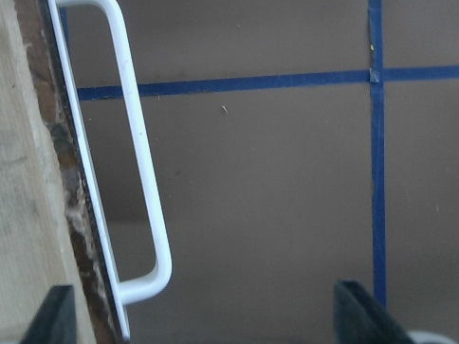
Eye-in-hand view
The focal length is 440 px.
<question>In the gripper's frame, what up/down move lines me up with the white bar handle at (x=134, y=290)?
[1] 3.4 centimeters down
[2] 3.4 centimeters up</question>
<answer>[1] 3.4 centimeters down</answer>
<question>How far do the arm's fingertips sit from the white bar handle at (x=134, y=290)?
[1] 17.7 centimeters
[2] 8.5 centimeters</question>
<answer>[2] 8.5 centimeters</answer>
